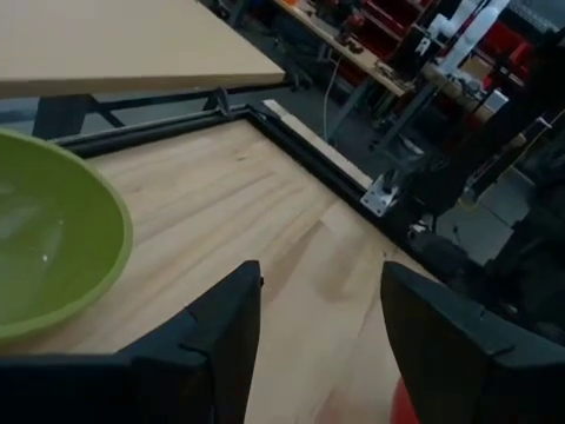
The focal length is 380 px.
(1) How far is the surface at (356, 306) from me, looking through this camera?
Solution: About 52.0 centimetres
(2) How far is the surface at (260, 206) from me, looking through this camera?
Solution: About 57.8 centimetres
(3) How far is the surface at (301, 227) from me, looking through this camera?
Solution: About 59.5 centimetres
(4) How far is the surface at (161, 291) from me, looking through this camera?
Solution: About 38.3 centimetres
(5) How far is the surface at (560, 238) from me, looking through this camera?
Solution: About 29.4 centimetres
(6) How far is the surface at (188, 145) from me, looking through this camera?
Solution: About 60.0 centimetres
